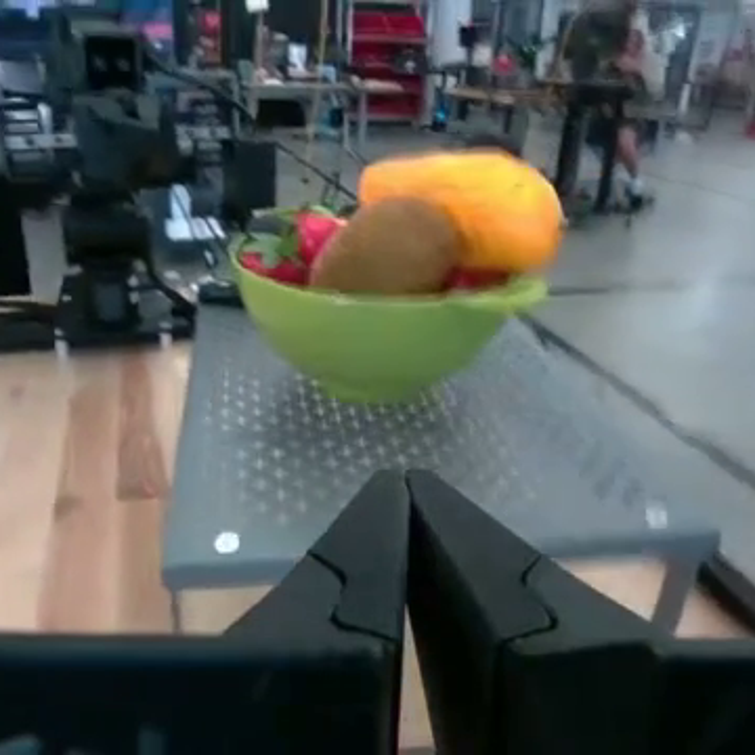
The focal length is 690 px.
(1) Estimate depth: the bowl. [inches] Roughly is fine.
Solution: 12
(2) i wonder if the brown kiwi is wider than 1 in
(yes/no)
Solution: Yes
